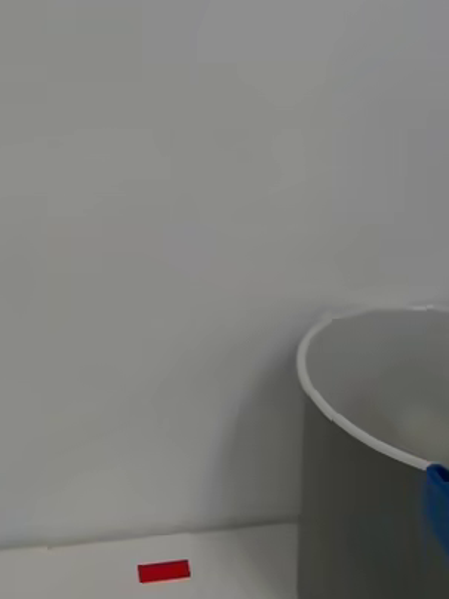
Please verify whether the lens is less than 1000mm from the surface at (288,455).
Yes.
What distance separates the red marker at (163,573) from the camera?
501mm.
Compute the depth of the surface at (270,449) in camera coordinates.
521mm.
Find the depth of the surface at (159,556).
518mm.
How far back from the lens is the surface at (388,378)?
495mm.
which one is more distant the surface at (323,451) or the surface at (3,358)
The surface at (3,358).
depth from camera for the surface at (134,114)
391mm.
